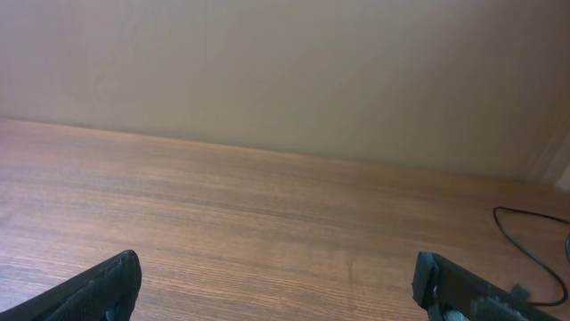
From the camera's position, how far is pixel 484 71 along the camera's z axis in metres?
0.54

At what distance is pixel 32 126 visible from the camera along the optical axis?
0.64 m

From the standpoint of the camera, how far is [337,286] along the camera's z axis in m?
0.32

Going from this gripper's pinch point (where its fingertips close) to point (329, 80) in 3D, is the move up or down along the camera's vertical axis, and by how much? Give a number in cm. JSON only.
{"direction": "up", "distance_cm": 19.3}

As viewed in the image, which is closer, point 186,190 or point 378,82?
point 186,190

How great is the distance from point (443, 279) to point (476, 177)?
2.130ft

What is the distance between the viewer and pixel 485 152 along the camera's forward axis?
2.006 ft

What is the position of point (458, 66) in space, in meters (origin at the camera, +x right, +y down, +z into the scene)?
(0.334, -0.177, 0.543)

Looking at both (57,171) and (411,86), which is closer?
(57,171)

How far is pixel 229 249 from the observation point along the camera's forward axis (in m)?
0.36

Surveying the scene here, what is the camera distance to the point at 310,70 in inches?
22.51

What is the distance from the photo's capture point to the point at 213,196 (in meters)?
0.46

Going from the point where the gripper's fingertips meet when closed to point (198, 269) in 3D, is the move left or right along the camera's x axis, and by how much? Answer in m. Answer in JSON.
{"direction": "left", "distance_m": 0.095}

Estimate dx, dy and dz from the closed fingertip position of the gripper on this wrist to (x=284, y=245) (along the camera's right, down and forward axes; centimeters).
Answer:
(0.3, 7.6, 27.9)

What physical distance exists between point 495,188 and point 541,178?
15.0 cm

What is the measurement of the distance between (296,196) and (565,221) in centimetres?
45.9

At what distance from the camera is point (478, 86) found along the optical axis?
55.6 cm

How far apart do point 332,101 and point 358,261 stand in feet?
1.12

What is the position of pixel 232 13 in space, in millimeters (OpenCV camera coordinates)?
(-94, -273, 538)

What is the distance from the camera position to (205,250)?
1.159 ft

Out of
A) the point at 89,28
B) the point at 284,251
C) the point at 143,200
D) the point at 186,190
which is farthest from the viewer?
the point at 89,28

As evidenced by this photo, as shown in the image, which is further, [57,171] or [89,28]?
[89,28]

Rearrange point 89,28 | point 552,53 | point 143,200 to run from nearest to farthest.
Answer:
1. point 143,200
2. point 552,53
3. point 89,28

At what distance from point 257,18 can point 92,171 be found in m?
0.40

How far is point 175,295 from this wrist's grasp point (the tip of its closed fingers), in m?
0.25

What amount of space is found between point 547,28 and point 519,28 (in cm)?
4.5

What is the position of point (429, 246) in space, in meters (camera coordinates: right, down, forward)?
(0.204, 0.120, 0.397)
